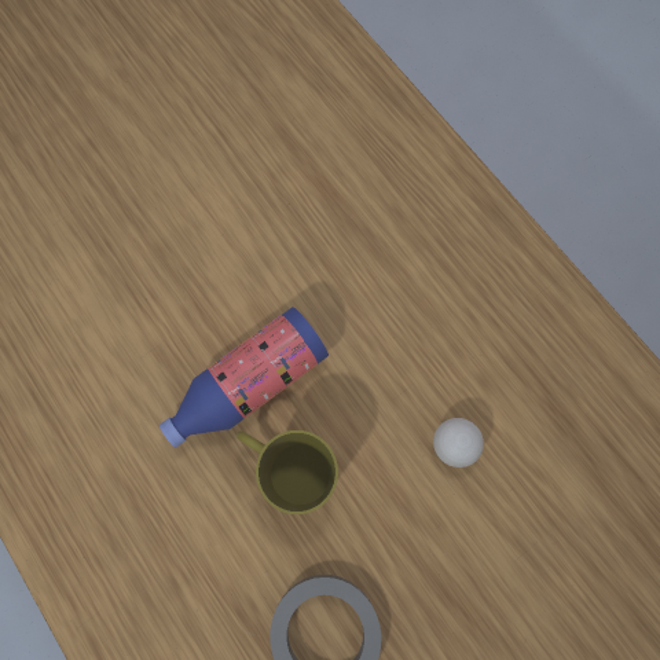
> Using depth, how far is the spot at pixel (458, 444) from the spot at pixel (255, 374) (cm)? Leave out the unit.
22
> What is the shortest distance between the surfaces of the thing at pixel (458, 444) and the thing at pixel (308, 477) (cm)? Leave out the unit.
11
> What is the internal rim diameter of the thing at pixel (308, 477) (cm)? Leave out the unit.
7
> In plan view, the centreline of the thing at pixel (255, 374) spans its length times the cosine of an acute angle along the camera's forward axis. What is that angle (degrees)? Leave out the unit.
50
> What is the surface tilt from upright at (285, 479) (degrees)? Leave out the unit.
90
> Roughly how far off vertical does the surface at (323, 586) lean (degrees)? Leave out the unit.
90
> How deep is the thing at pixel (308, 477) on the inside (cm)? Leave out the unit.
9
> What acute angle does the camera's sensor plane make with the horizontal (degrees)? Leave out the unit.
15
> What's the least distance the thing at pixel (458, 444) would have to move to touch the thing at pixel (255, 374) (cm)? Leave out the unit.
14
